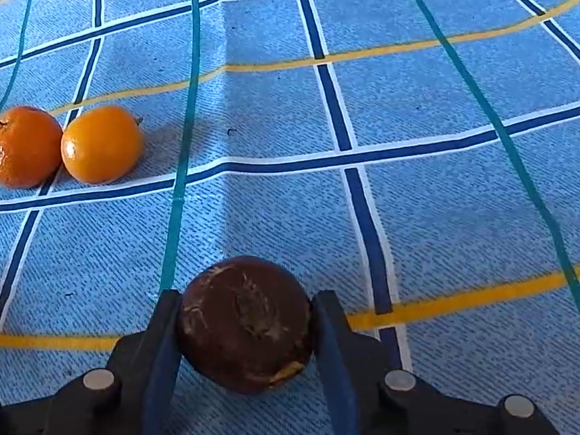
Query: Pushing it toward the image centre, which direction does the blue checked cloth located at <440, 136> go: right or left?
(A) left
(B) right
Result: A
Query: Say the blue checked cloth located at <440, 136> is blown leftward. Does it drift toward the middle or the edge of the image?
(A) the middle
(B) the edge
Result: A
